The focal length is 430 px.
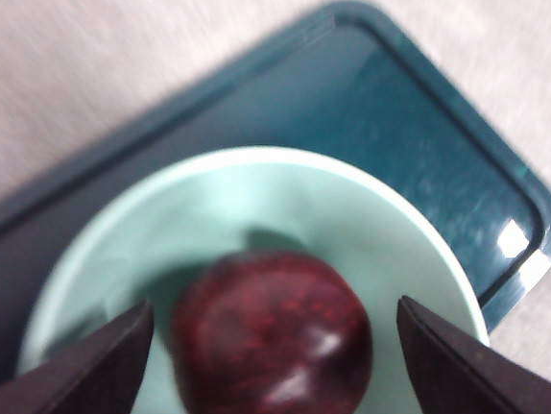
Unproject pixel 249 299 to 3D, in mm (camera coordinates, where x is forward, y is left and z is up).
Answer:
(120, 7, -25)

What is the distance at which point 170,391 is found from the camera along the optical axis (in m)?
0.158

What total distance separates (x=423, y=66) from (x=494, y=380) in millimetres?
173

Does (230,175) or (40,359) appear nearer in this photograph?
(40,359)

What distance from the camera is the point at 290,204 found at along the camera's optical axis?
6.20 inches

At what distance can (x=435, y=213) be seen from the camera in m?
0.196

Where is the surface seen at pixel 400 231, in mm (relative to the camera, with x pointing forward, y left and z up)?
(140, -40, -8)

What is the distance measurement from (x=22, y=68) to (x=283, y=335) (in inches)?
6.28

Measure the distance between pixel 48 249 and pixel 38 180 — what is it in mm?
28

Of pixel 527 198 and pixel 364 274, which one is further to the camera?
pixel 527 198

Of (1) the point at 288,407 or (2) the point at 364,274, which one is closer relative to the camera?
(1) the point at 288,407

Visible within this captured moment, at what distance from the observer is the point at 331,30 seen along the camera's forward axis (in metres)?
0.215

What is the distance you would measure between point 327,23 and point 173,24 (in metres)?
0.075

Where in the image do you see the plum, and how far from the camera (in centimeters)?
[273, 345], 11.3 centimeters

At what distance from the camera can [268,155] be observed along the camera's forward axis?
0.443 feet

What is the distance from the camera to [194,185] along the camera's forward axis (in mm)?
136

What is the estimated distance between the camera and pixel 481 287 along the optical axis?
0.190 m

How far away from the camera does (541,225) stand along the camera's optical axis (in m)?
0.201
